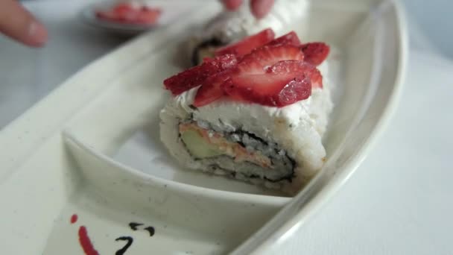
1. distance camera the dessert sushi roll seen at (252, 112)
Answer in inches. Reply in plain English.
It's 7 inches away.
2. Pixel (1, 20) vs the red strawberry slice seen at (273, 84): is the first one farther from the camera? Answer yes or no.
yes
3. Let me know the depth of pixel (254, 65). Answer in inches. Reply in plain English.
Pixel (254, 65) sits about 7 inches away.
4. Distance of pixel (419, 106) from the lens? Answer in inches. Reply in plain English.
Close to 9 inches.
5. How far back from the lens is pixel (261, 210)? Answer in inches. Reply in plain English.
Depth: 6 inches.
